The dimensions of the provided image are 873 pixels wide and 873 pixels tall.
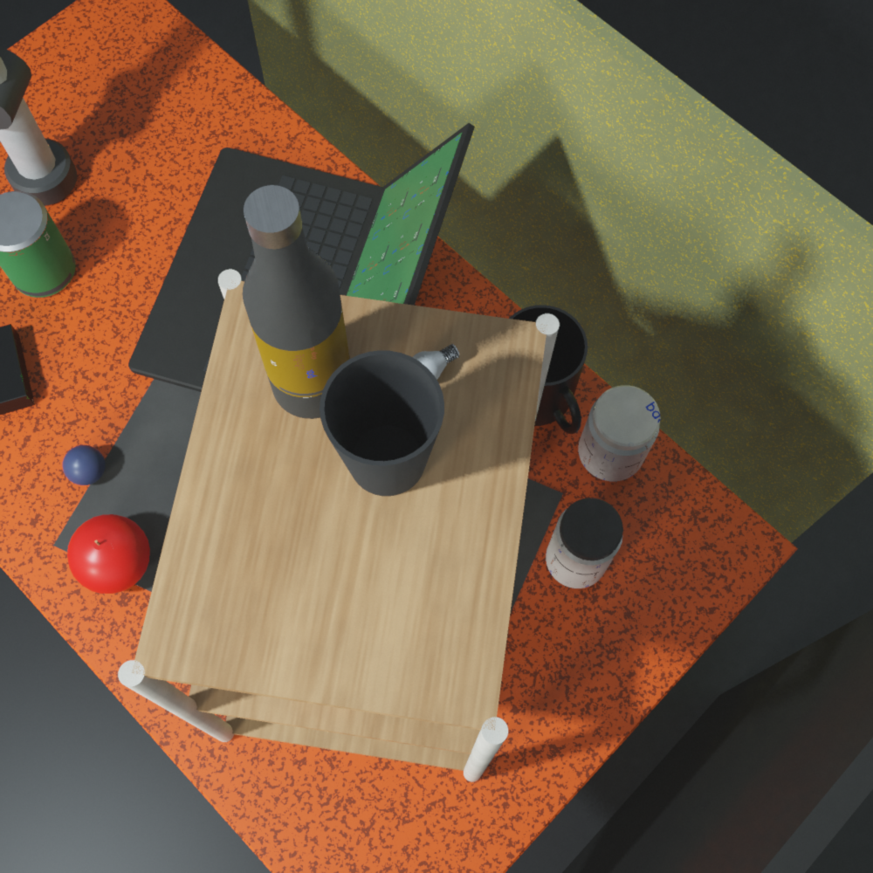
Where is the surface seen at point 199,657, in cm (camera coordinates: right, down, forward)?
(-15.9, 14.9, 74.1)

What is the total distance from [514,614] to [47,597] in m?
0.478

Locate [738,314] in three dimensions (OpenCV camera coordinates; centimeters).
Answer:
(34.8, -14.0, 127.1)

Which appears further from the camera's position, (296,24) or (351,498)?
(296,24)

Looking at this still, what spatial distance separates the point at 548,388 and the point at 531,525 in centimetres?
15.1

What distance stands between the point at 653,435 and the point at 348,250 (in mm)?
418

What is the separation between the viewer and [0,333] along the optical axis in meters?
1.207

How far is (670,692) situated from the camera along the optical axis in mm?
1750

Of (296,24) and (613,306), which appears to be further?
(296,24)

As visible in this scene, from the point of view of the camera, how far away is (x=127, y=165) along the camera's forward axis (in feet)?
4.327

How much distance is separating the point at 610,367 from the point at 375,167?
0.496 meters

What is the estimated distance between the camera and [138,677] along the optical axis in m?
0.736

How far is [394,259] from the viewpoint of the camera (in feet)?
3.774

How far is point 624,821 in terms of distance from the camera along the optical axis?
1.500m

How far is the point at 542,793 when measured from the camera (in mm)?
1068

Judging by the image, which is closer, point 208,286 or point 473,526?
point 473,526

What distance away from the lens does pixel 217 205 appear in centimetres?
128.5

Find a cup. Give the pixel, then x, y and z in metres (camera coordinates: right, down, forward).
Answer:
(382, 419), at (-0.038, -0.012, 0.790)

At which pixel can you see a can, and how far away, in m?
(32, 246), 1.163 m
